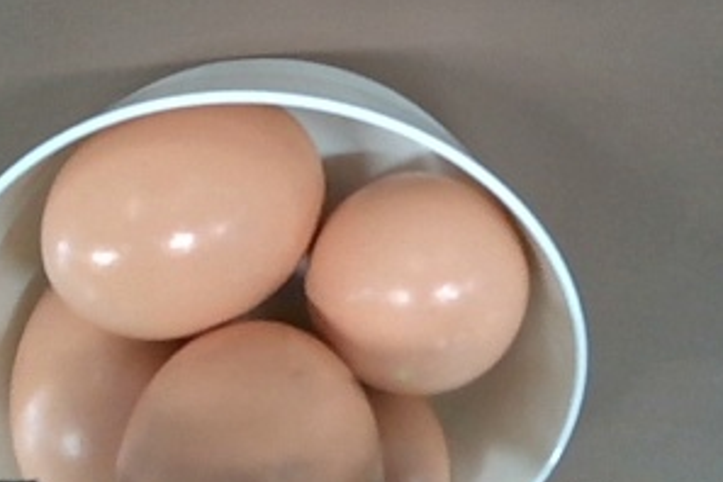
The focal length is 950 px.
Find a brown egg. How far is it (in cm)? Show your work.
Location: (178, 220)
Endpoints: (42, 221), (317, 221)
Apparent size = 317 − 42 = 275 px
Physical size ≈ 4.8 cm
Distance = focal length × physical size ÷ apparent size = 950 × 4.8 ÷ 275 = 16.6 cm
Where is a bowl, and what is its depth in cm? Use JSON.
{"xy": [507, 422], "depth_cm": 19.1}
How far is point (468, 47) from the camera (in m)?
0.191
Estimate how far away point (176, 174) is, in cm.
15.6
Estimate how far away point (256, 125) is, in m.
0.165
